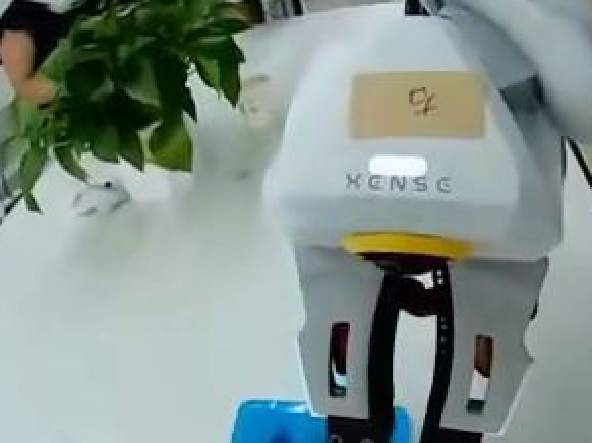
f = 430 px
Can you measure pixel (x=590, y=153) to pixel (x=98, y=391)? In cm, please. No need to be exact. 206 cm
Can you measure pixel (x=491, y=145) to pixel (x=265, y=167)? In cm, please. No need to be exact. 58 cm
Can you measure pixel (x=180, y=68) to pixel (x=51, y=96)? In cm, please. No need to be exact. 18 cm
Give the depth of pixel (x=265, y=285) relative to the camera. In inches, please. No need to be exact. 18 in
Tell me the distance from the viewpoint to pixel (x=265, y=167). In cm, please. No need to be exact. 64 cm
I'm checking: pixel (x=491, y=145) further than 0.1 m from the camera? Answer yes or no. No
